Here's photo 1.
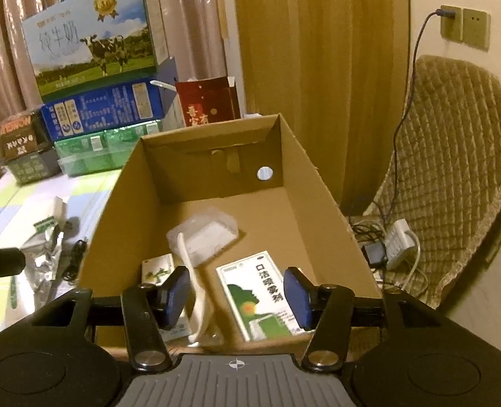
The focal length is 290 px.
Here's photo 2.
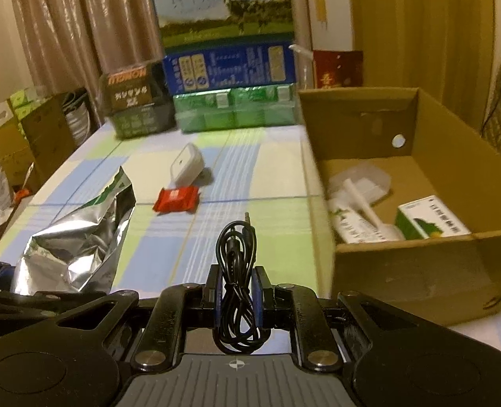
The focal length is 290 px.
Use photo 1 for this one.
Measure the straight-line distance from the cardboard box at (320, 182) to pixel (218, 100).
About 314 mm, straight-line.
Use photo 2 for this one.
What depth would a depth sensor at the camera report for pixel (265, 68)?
551 mm from the camera.
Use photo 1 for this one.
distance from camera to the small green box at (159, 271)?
About 316 mm from the camera.
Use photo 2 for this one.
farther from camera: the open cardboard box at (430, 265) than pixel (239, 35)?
No.
